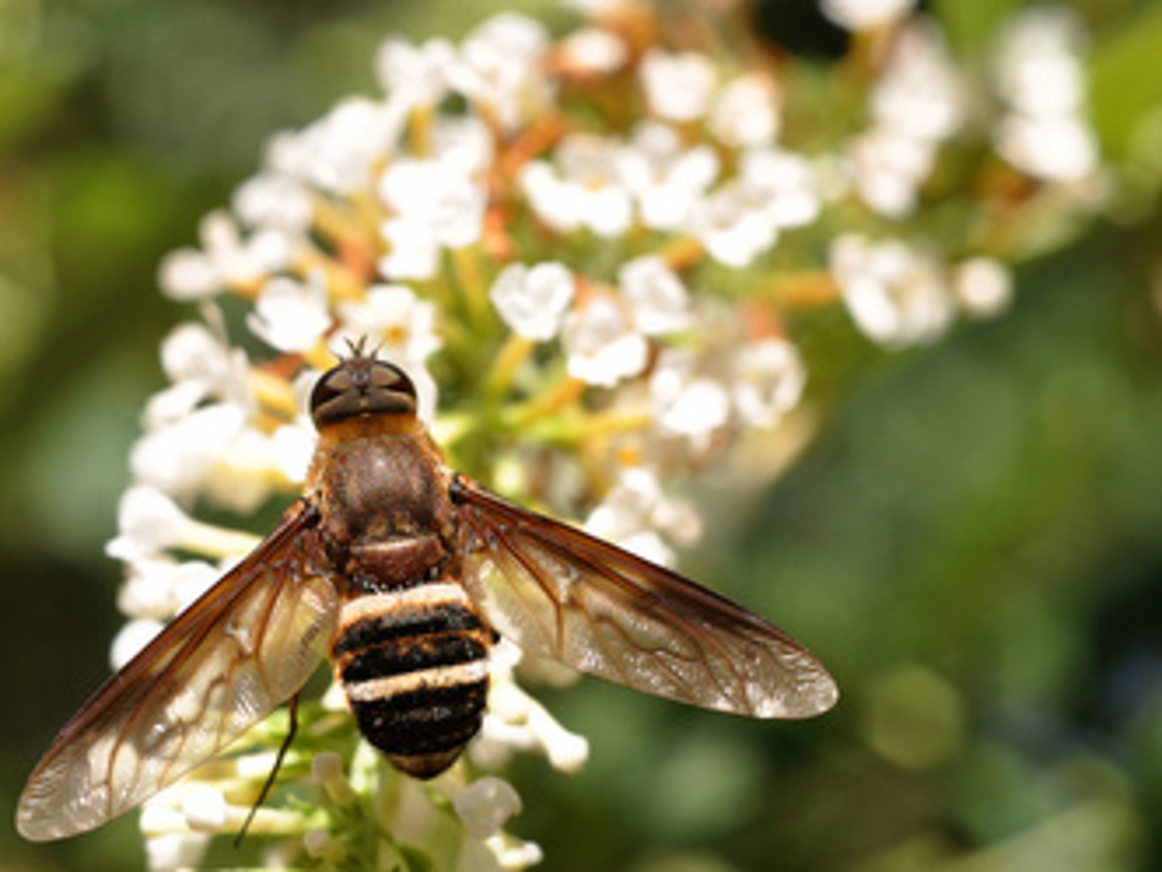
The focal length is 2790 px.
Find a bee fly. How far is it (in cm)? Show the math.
Location: (400, 618)
Edges: (43, 758), (792, 639)
Size in the image = sqrt((792 - 43)^2 + (758 - 639)^2) = 758 px
Real size: about 2.6 cm
Depth = focal length * real size / size in the image = 2790 * 2.6 / 758 = 9.6 cm
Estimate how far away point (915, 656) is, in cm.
14.0
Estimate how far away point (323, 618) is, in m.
0.097
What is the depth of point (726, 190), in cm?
11.3
